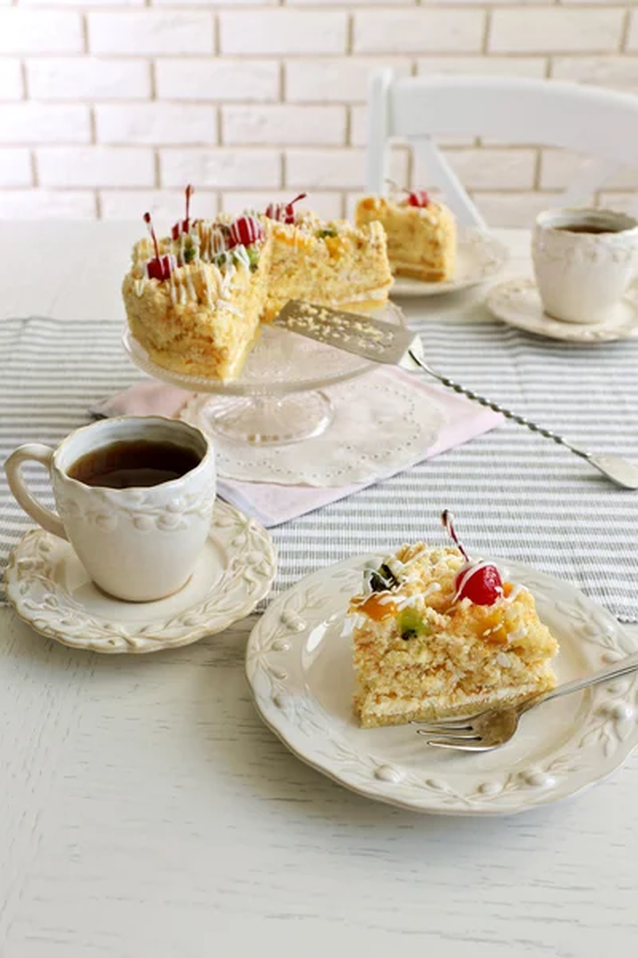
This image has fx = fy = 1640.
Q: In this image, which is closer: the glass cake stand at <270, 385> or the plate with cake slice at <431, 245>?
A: the glass cake stand
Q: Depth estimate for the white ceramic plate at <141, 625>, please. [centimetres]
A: roughly 112.7cm
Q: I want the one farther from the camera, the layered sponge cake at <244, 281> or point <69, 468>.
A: the layered sponge cake at <244, 281>
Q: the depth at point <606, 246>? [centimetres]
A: roughly 150.8cm
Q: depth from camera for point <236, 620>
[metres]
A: roughly 1.130m
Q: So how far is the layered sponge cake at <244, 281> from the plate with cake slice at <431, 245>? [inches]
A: roughly 11.1in
